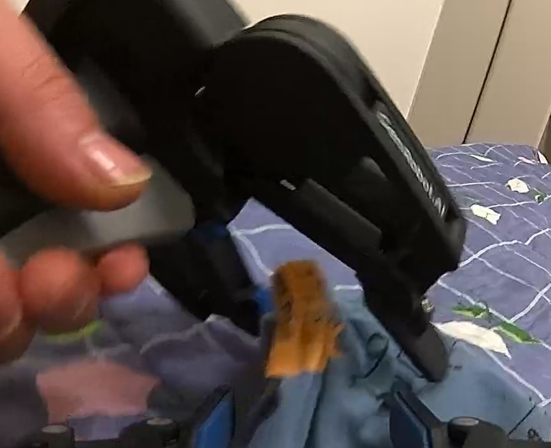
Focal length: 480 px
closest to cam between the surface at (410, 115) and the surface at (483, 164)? The surface at (483, 164).
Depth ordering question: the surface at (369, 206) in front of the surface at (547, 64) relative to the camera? Yes.
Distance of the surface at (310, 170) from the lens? 4.9 inches.
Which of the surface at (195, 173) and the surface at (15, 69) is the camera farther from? The surface at (195, 173).
